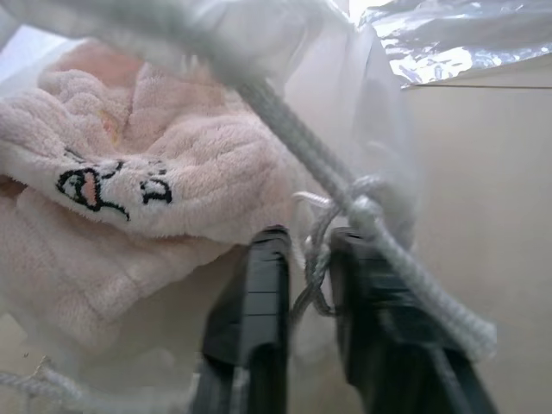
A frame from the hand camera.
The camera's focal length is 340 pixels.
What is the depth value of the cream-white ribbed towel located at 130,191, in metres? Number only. 0.114
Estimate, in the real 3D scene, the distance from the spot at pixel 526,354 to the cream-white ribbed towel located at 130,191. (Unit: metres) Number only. 0.137
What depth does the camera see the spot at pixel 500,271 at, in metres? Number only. 0.120
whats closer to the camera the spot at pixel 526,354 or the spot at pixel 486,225 spot at pixel 526,354
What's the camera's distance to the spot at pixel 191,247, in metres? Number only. 0.130
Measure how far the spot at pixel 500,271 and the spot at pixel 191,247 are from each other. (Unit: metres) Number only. 0.113
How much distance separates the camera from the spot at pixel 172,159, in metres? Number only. 0.125
